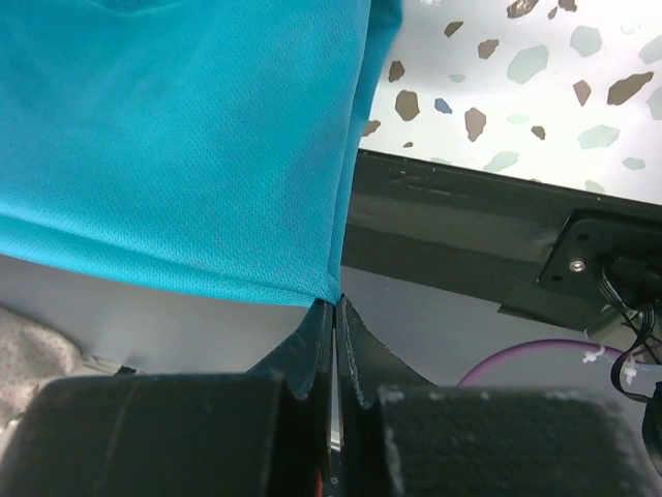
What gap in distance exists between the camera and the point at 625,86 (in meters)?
0.20

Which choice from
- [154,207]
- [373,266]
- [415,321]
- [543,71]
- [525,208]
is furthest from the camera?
[415,321]

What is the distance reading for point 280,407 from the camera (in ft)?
0.12

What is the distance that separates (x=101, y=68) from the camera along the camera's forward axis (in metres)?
0.18

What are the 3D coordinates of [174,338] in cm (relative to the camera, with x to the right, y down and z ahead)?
(-22.4, 11.3, 55.1)

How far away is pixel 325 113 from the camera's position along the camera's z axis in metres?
0.15

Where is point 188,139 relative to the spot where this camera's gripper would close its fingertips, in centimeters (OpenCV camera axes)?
(-5.4, -6.1, 0.1)

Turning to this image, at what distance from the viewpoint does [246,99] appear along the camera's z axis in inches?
6.06

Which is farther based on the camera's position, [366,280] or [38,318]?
[38,318]

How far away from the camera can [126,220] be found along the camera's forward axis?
13.8cm

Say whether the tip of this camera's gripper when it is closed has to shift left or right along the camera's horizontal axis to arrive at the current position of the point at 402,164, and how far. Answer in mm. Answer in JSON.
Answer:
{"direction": "right", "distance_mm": 43}

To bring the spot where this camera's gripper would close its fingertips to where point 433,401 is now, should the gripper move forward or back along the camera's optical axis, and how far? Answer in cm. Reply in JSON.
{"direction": "back", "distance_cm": 11.7}

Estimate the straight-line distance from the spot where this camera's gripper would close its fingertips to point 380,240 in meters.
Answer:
0.18

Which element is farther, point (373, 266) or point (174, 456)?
point (373, 266)

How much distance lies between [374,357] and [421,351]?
1.108ft

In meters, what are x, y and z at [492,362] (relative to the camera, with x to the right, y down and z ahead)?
(0.147, 0.103, 0.389)

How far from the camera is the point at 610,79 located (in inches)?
7.91

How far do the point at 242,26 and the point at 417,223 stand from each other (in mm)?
180

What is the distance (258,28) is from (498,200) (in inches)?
7.12

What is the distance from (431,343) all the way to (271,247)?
0.975ft

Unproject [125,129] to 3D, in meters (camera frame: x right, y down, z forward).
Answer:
(-0.084, -0.049, 0.158)

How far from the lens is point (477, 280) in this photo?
31.9 centimetres

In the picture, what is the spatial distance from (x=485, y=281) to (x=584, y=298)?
0.07m

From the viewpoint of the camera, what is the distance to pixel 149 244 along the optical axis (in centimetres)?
13.6

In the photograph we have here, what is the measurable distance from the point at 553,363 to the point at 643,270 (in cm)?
13.3

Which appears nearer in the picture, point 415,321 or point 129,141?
point 129,141

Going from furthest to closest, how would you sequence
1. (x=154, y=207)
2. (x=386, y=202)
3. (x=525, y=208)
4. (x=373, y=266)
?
(x=373, y=266) > (x=386, y=202) > (x=525, y=208) > (x=154, y=207)
